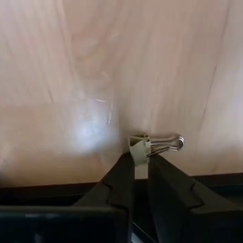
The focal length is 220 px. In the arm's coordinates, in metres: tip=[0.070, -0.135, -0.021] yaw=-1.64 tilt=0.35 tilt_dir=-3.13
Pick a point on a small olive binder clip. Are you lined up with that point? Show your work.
Small olive binder clip: pixel (141, 144)
Where the gripper would land: (133, 162)
Gap right in the image ≈ 0.003 m
Gap up in the image ≈ 0.015 m
Image right, in the arm's axes = (cos(yaw), sin(yaw)) = (cos(-1.64), sin(-1.64)) = (-0.069, -0.998)
Image up, in the arm's axes = (-sin(yaw), cos(yaw)) = (0.998, -0.069)
Move = gap right · image right + gap up · image up = 0.003 · (-0.069, -0.998) + 0.015 · (0.998, -0.069) = (0.015, -0.004) m
New position = tip + move = (0.070, -0.135) + (0.015, -0.004) = (0.085, -0.139) m
Distance to move = √(0.015² + (-0.004)²) = 0.016 m
Lined up (within 0.02 m)? 0.016 < 0.02, so yes
